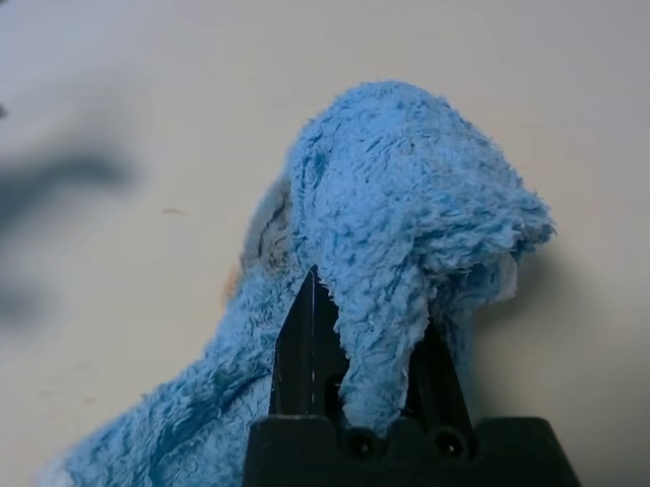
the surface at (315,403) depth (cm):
7.4
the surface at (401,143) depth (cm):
8.7
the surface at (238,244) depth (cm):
17.8
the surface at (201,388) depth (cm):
11.1
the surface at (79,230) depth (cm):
21.3
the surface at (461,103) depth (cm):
17.9
